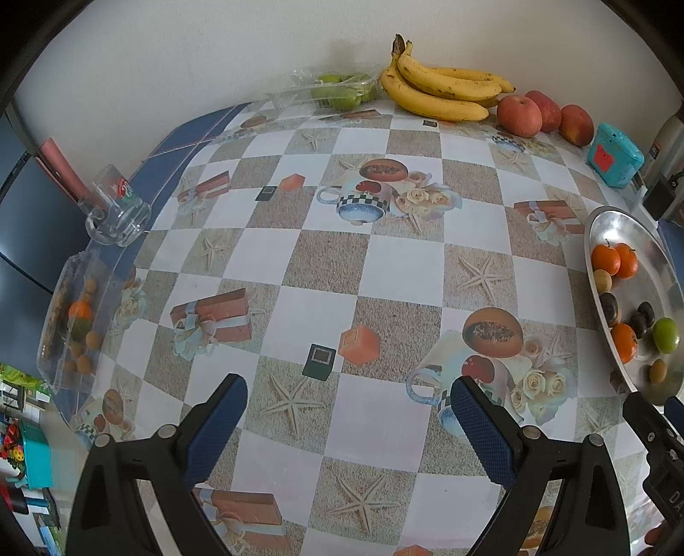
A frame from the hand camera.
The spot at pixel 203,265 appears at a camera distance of 24.7cm.
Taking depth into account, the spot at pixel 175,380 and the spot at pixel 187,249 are 15.1cm apart.
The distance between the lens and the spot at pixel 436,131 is 28.5cm.
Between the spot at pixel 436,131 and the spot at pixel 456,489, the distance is 39.0cm.
